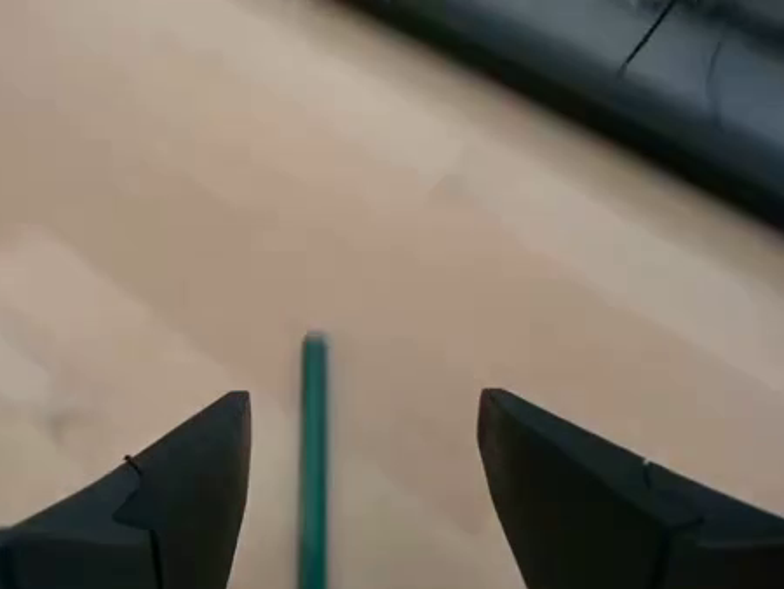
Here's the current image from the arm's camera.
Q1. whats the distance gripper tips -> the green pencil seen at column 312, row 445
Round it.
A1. 5 cm.

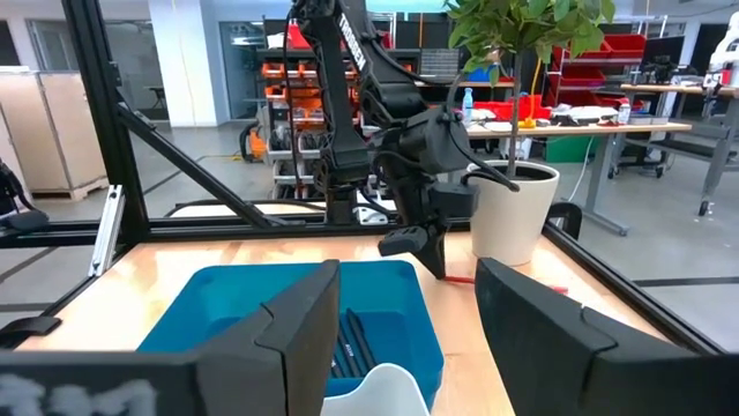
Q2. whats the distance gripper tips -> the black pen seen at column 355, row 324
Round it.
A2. 34 cm.

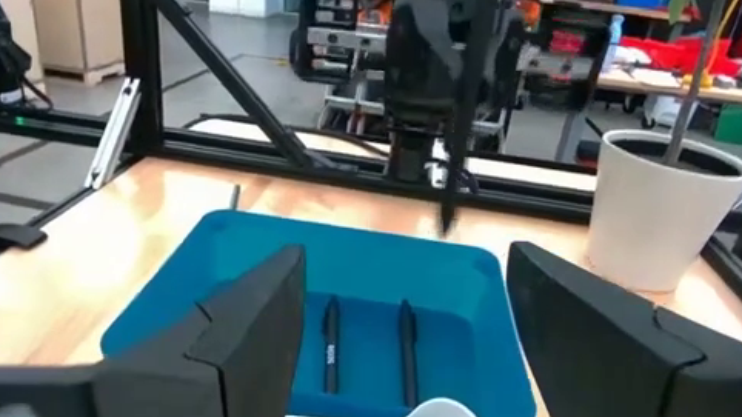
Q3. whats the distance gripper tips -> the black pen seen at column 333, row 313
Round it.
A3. 32 cm.

